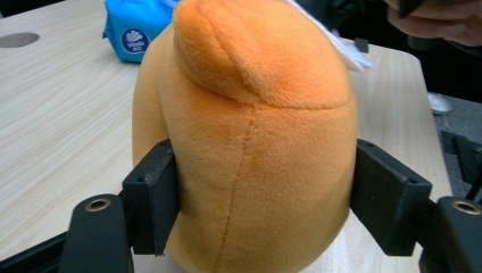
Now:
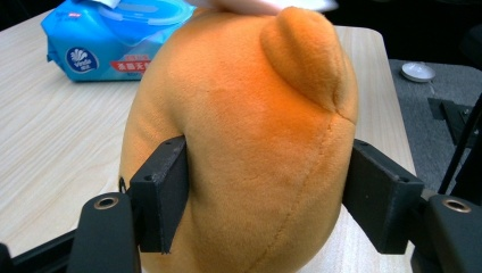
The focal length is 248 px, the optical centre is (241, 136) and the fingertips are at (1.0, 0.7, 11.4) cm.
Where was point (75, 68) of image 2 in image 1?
[127, 48]
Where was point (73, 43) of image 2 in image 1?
[131, 25]
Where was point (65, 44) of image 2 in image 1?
[123, 25]
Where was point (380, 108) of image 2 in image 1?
[417, 128]
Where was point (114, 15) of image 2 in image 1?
[171, 2]
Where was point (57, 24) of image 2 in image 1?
[120, 5]
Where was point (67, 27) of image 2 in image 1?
[129, 9]
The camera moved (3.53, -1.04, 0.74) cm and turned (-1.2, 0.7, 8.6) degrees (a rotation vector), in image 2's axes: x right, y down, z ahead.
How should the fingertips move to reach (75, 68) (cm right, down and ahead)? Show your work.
In image 1: (127, 48)
Lens distortion: small
Corrected for the turn = (127, 48) rotated by (1.2, -0.7, -8.6) degrees = (110, 60)
Shift in x = 110 − 75 = 35 px
Pixels from centre = 110 − 241 = -131 px
Depth = (focal length × move right − pixels from centre × move ahead) / shift = (248 × 3.53 − (-131) × 0.74) / 35 = (875.44 − (-96.94)) / 35 = 972.38 / 35 = 27.8 cm
Right of the camera ≈ -18.8 cm
Down from the camera ≈ -7.7 cm
From the fingertips = (right, down, depth) − fingertips = (-18.8, -7.7, 27.8) − (1.0, 0.7, 11.4) = (-19.8, -8.4, 16.4) cm
Would closing now pinch that exact spot? no
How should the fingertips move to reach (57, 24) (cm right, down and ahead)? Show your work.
In image 1: (120, 5)
Lens distortion: small
Corrected for the turn = (120, 5) rotated by (1.2, -0.7, -8.6) degrees = (96, 18)
Shift in x = 96 − 57 = 39 px
Pixels from centre = 96 − 241 = -145 px
Depth = (focal length × move right − pixels from centre × move ahead) / shift = (248 × 3.53 − (-145) × 0.74) / 39 = (875.44 − (-107.3)) / 39 = 982.74 / 39 = 25.2 cm
Right of the camera ≈ -18.9 cm
Down from the camera ≈ -11.6 cm
From the fingertips = (right, down, depth) − fingertips = (-18.9, -11.6, 25.2) − (1.0, 0.7, 11.4) = (-19.9, -12.3, 13.8) cm
Would closing now pinch that exact spot? no
